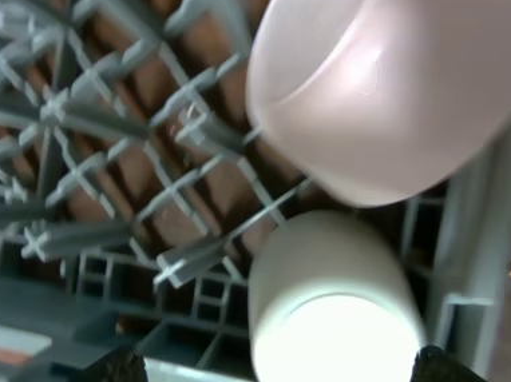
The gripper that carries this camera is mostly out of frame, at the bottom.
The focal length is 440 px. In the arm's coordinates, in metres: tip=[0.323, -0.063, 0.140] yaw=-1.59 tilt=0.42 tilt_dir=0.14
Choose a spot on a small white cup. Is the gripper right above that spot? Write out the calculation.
Small white cup: at (332, 337)
Spot straight below the gripper: (280, 307)
Error right in the image ≈ 0.018 m
Error up in the image ≈ -0.009 m
Image right, in the arm's axes = (cos(yaw), sin(yaw)) = (cos(-1.59), sin(-1.59)) = (-0.019, -1.000)
Image up, in the arm's axes = (-sin(yaw), cos(yaw)) = (1.000, -0.019)
Move = error right · image right + error up · image up = 0.018 · (-0.019, -1.000) + (-0.009) · (1.000, -0.019) = (-0.009, -0.018) m
New position = tip + move = (0.323, -0.063) + (-0.009, -0.018) = (0.314, -0.081) m
Length of the move = √((-0.009)² + (-0.018)²) = 0.02012 m
Lined up (within 0.02 m)? 0.02012 ≥ 0.02, so no
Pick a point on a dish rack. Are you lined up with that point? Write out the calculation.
Dish rack: at (2, 243)
Spot straight below the gripper: (280, 307)
Error right in the image ≈ -0.168 m
Error up in the image ≈ 0.011 m
Image right, in the arm's axes = (cos(yaw), sin(yaw)) = (cos(-1.59), sin(-1.59)) = (-0.019, -1.000)
Image up, in the arm's axes = (-sin(yaw), cos(yaw)) = (1.000, -0.019)
Move = error right · image right + error up · image up = -0.168 · (-0.019, -1.000) + 0.011 · (1.000, -0.019) = (0.014, 0.168) m
New position = tip + move = (0.323, -0.063) + (0.014, 0.168) = (0.337, 0.105) m
Length of the move = √(0.014² + 0.168²) = 0.169 m
Lined up (within 0.02 m)? 0.169 ≥ 0.02, so no
